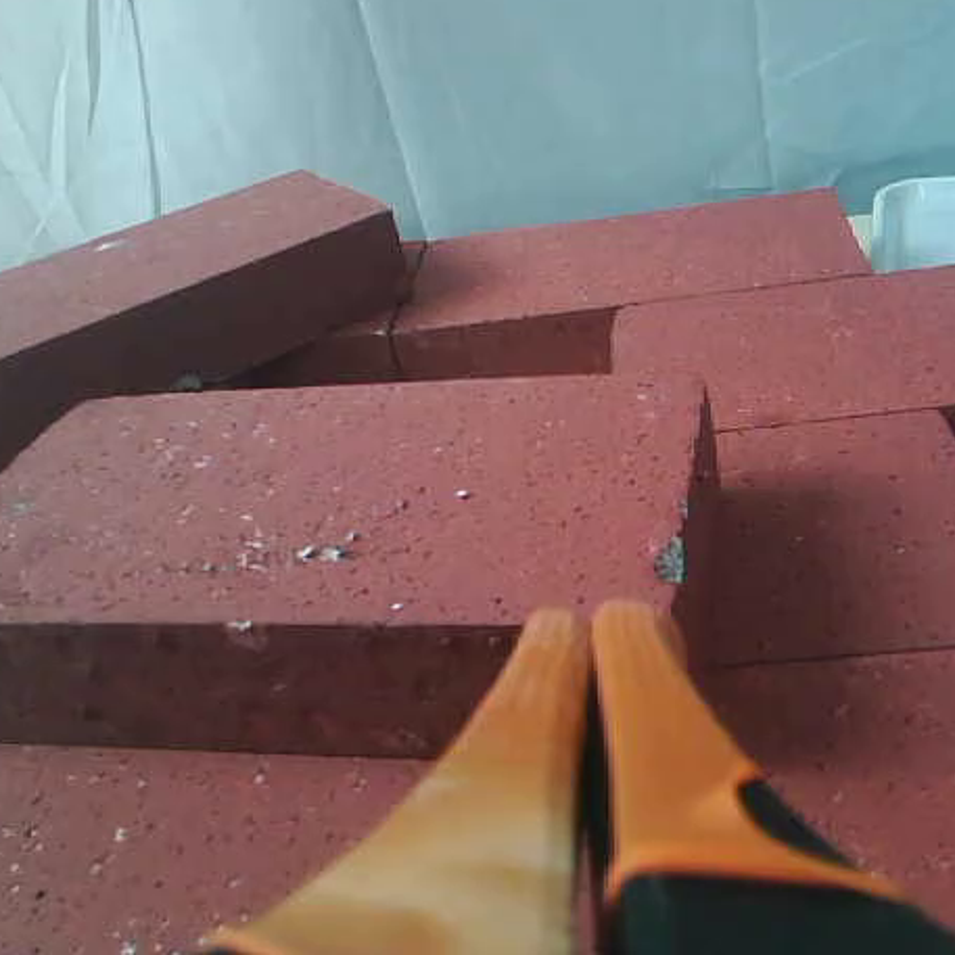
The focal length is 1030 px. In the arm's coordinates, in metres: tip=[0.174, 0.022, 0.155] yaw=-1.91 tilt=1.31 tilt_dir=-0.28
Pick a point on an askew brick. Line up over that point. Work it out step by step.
Askew brick: pixel (335, 506)
Where the gripper would land: below the image
Error right in the image ≈ -0.093 m
Error up in the image ≈ 0.150 m
Image right, in the arm's axes = (cos(yaw), sin(yaw)) = (cos(-1.91), sin(-1.91)) = (-0.333, -0.943)
Image up, in the arm's axes = (-sin(yaw), cos(yaw)) = (0.943, -0.333)
Move = error right · image right + error up · image up = -0.093 · (-0.333, -0.943) + 0.150 · (0.943, -0.333) = (0.172, 0.038) m
New position = tip + move = (0.174, 0.022) + (0.172, 0.038) = (0.346, 0.060) m
Length of the move = √(0.172² + 0.038²) = 0.176 m
Already lined up (within 0.02 m)? 0.176 ≥ 0.02, so no
